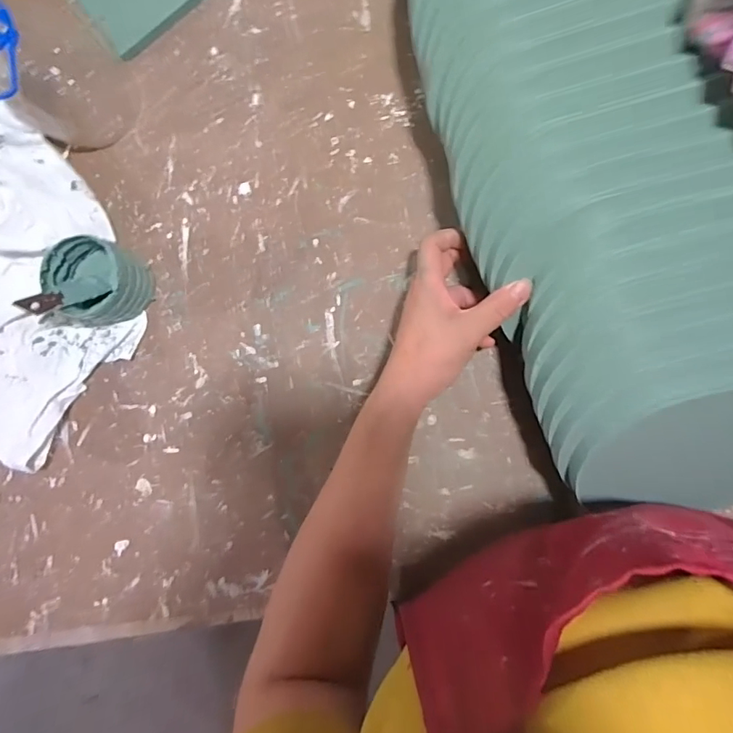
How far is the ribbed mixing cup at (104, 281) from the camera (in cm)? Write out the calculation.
Endpoints: (40, 281), (154, 282)
Actual size ≈ 9.5 cm
Apparent size = √((154 - 40)² + (282 - 281)²) = 114 px
Focal length ≈ 470 px
Depth = focal length × actual size / apparent size = 470 × 9.5 / 114 = 39.2 cm
